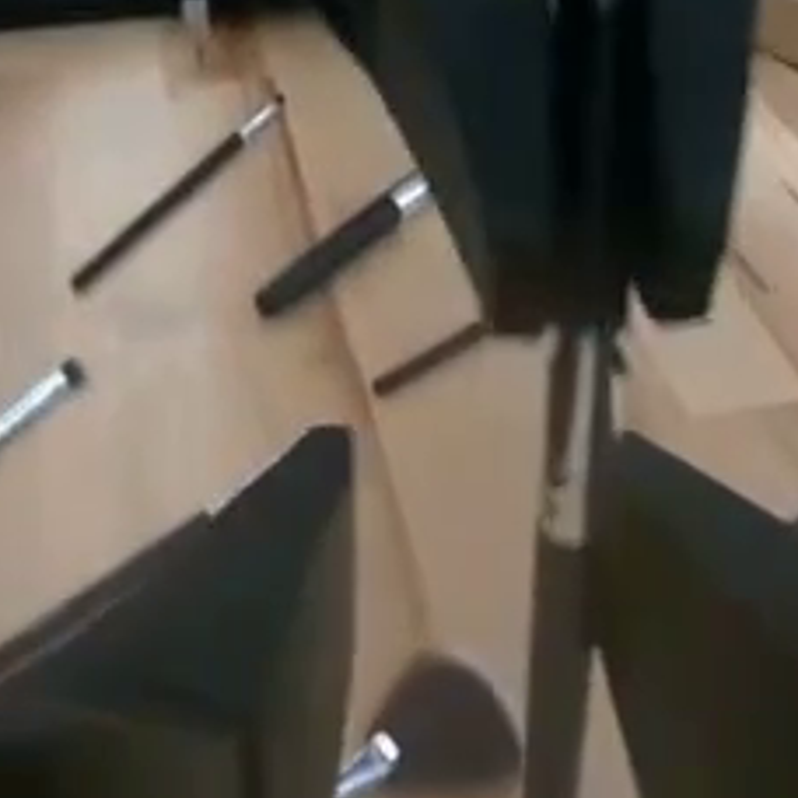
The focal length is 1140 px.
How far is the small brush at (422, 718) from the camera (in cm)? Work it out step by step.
Physical span ≈ 3.0 cm
Edge pixels: (415, 660), (431, 789)
Span in the image = √((431 − 415)² + (789 − 660)²) = 130 px
Depth = focal length × physical span ÷ span in the image = 1140 × 3.0 ÷ 130 = 26.3 cm
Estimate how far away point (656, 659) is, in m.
0.086
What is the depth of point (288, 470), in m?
0.093
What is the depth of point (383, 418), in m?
0.339
